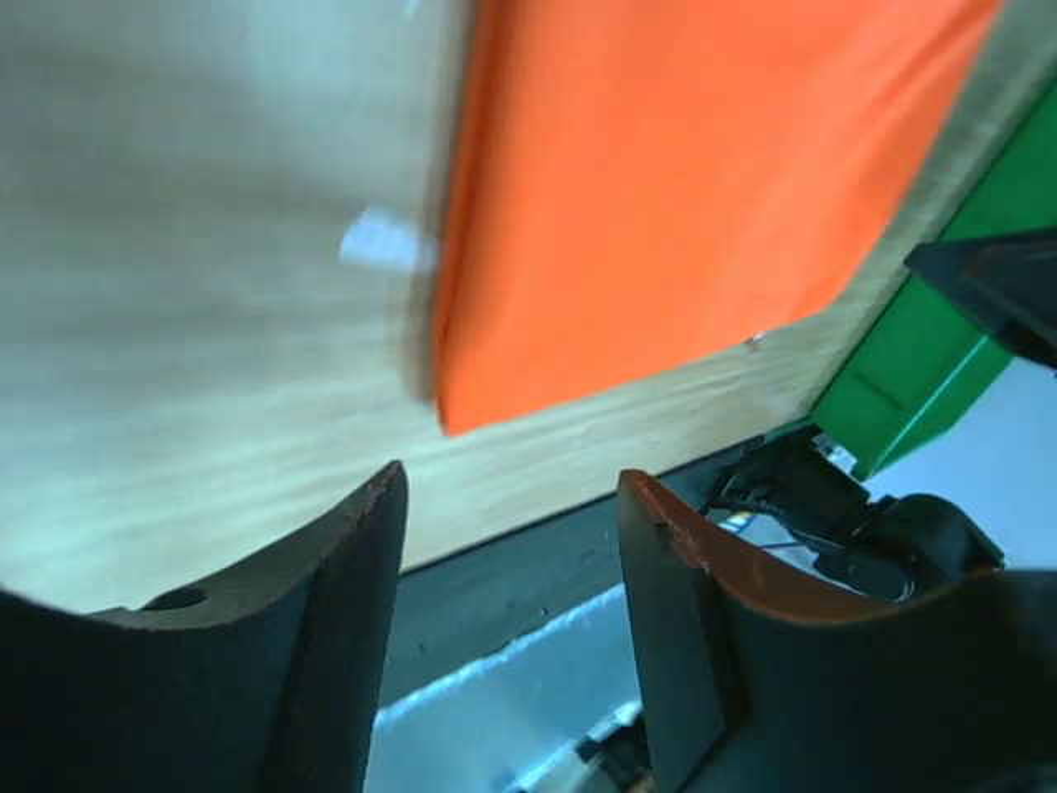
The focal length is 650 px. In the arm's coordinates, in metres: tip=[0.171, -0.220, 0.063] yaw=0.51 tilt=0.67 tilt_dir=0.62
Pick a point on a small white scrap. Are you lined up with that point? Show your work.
Small white scrap: at (380, 240)
Going straight down, the gripper lands at: (393, 352)
Gap right in the image ≈ 0.002 m
Gap up in the image ≈ 0.036 m
Image right, in the arm's axes = (cos(yaw), sin(yaw)) = (cos(0.51), sin(0.51)) = (0.873, 0.488)
Image up, in the arm's axes = (-sin(yaw), cos(yaw)) = (-0.488, 0.873)
Move = gap right * image right + gap up * image up = 0.002 * (0.873, 0.488) + 0.036 * (-0.488, 0.873) = (-0.016, 0.032) m
Goal = tip + move = (0.171, -0.220) + (-0.016, 0.032) = (0.155, -0.188) m
Length of the move = sqrt((-0.016)^2 + 0.032^2) = 0.036 m
Lined up (within 0.02 m)? 0.036 >= 0.02, so no
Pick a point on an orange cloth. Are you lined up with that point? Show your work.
Orange cloth: at (681, 174)
Going straight down, the gripper lands at: (393, 352)
Gap right in the image ≈ 0.091 m
Gap up in the image ≈ 0.030 m
Image right, in the arm's axes = (cos(yaw), sin(yaw)) = (cos(0.51), sin(0.51)) = (0.873, 0.488)
Image up, in the arm's axes = (-sin(yaw), cos(yaw)) = (-0.488, 0.873)
Move = gap right * image right + gap up * image up = 0.091 * (0.873, 0.488) + 0.030 * (-0.488, 0.873) = (0.065, 0.071) m
Goal = tip + move = (0.171, -0.220) + (0.065, 0.071) = (0.236, -0.149) m
Length of the move = sqrt(0.065^2 + 0.071^2) = 0.096 m
Lined up (within 0.02 m)? 0.096 >= 0.02, so no
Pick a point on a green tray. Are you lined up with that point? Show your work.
Green tray: at (922, 364)
Going straight down, the gripper lands at: (393, 352)
Gap right in the image ≈ 0.348 m
Gap up in the image ≈ -0.171 m
Image right, in the arm's axes = (cos(yaw), sin(yaw)) = (cos(0.51), sin(0.51)) = (0.873, 0.488)
Image up, in the arm's axes = (-sin(yaw), cos(yaw)) = (-0.488, 0.873)
Move = gap right * image right + gap up * image up = 0.348 * (0.873, 0.488) + (-0.171) * (-0.488, 0.873) = (0.387, 0.021) m
Goal = tip + move = (0.171, -0.220) + (0.387, 0.021) = (0.558, -0.199) m
Length of the move = sqrt(0.387^2 + 0.021^2) = 0.388 m
Lined up (within 0.02 m)? 0.388 >= 0.02, so no
